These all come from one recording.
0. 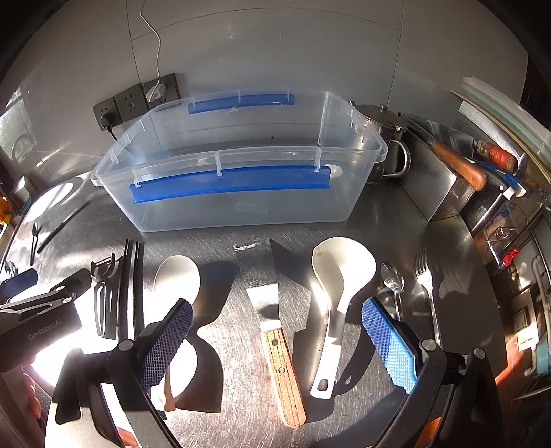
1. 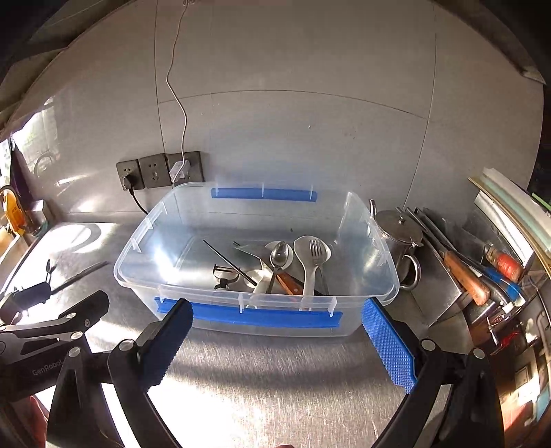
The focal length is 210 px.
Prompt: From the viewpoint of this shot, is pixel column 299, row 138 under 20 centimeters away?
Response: No.

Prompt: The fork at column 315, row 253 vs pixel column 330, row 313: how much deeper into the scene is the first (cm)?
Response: About 20.4 centimeters.

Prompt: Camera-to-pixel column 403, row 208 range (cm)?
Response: About 44.9 centimeters.

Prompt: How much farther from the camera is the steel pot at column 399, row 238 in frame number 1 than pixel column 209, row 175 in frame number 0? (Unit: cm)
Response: 9.2 centimeters.

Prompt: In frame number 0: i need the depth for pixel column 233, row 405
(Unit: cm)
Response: About 16.5 centimeters.

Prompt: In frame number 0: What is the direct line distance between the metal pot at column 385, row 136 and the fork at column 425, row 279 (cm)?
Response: About 23.7 centimeters.

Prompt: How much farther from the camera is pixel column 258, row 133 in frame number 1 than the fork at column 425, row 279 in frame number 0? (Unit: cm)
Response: 14.3 centimeters.

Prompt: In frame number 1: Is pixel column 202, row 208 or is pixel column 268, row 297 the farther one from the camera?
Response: Pixel column 202, row 208.

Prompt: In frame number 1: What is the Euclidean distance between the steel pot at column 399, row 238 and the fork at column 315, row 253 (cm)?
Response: About 17.7 centimeters.

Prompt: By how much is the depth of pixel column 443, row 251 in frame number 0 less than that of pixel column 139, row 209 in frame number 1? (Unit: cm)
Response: 24.1 centimeters.

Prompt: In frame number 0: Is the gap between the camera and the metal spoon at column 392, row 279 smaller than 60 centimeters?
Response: Yes.

